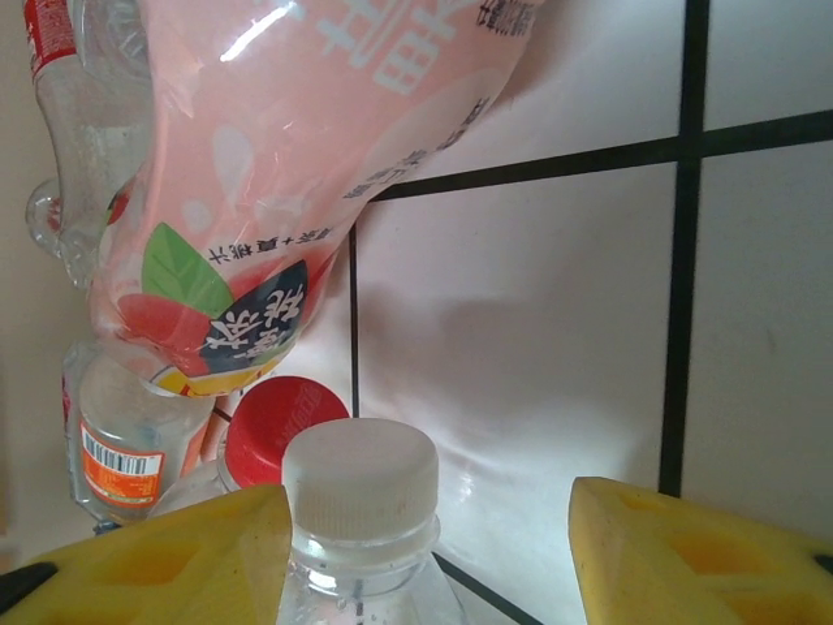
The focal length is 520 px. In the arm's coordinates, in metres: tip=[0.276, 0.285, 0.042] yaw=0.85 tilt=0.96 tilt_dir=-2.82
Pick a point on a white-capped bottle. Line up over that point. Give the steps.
White-capped bottle: pixel (361, 482)
Where the gripper would land: (427, 507)
Offset right in the image ≈ -0.008 m
Offset up in the image ≈ 0.004 m
Image right, in the arm's axes = (cos(yaw), sin(yaw)) = (cos(0.85), sin(0.85)) = (0.660, 0.751)
Image up, in the arm's axes = (-sin(yaw), cos(yaw)) = (-0.751, 0.660)
Move = offset right × image right + offset up × image up = -0.008 × (0.660, 0.751) + 0.004 × (-0.751, 0.660) = (-0.008, -0.003) m
Target = tip + move = (0.276, 0.285) + (-0.008, -0.003) = (0.268, 0.282) m
Distance to move = √((-0.008)² + (-0.003)²) = 0.009 m
Lined up already (within 0.02 m)? 0.009 < 0.02, so yes
